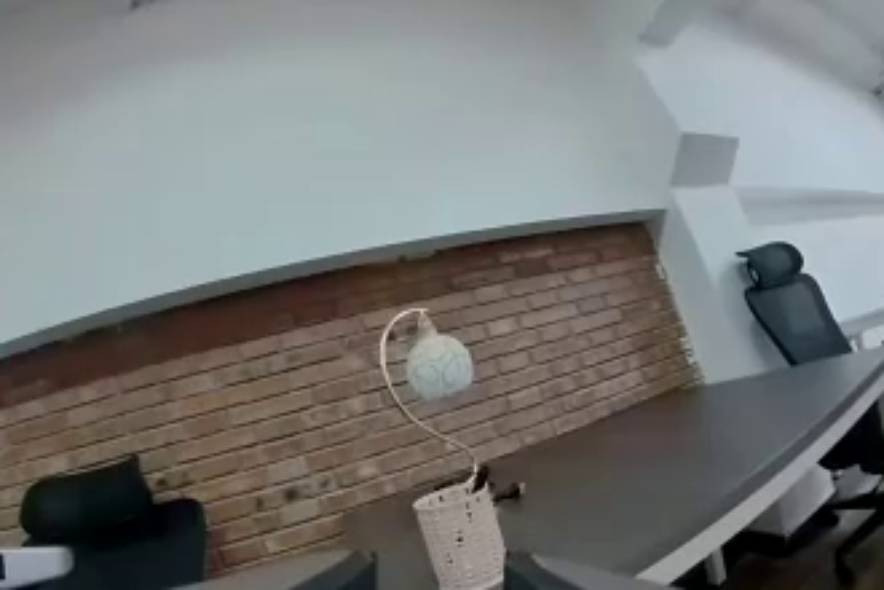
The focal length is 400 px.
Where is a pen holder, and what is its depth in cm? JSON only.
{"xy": [459, 524], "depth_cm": 39.7}
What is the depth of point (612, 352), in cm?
137.1
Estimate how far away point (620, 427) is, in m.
1.025
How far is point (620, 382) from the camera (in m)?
1.352
